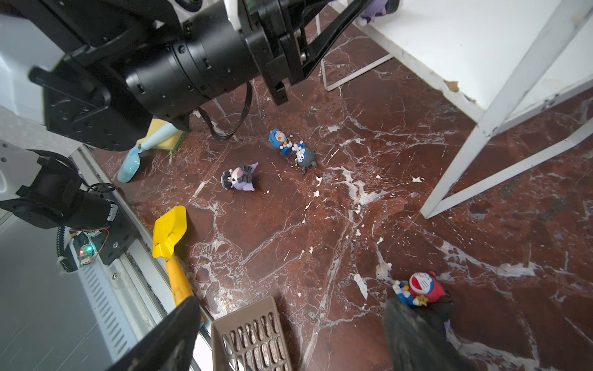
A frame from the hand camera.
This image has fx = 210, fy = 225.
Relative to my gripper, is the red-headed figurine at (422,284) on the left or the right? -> right
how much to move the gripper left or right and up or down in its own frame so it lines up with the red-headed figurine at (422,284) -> 14.1 centimeters right, 9.6 centimeters down
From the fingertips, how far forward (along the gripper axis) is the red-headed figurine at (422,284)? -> 8.8 centimeters
